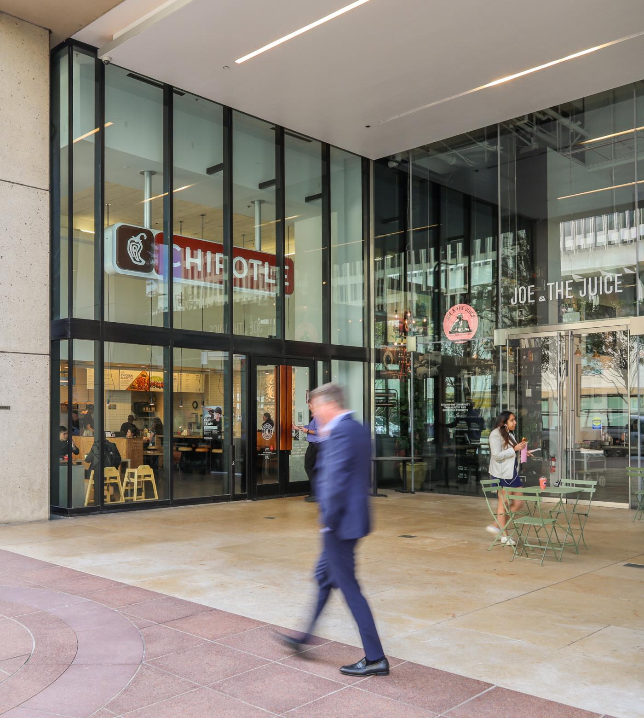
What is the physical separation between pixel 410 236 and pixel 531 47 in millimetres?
4885

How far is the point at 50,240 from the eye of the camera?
10.2 m

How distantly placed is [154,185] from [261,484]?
5213mm

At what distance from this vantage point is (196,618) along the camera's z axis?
5070mm

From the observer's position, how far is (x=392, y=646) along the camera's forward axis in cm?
451

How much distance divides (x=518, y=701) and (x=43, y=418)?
26.1ft

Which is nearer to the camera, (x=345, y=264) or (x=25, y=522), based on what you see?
(x=25, y=522)

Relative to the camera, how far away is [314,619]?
4.20 meters

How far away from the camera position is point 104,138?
1073 centimetres

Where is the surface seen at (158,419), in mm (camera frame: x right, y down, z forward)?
(-2471, 917, 11008)

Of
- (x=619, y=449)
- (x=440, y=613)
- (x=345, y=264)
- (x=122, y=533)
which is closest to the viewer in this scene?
(x=440, y=613)

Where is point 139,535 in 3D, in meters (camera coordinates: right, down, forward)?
(-2.15, 2.08, 8.58)

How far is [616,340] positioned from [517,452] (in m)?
4.11

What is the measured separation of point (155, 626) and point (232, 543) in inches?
127

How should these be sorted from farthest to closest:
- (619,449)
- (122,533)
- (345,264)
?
(345,264)
(619,449)
(122,533)

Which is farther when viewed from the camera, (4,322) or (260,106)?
(260,106)

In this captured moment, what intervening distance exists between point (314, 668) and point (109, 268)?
780cm

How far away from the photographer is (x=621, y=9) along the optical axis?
8.99 metres

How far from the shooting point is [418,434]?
13984 mm

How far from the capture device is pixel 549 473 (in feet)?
39.7

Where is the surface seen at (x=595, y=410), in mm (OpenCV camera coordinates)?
(4367, 828, 11617)

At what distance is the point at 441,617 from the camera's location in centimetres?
515
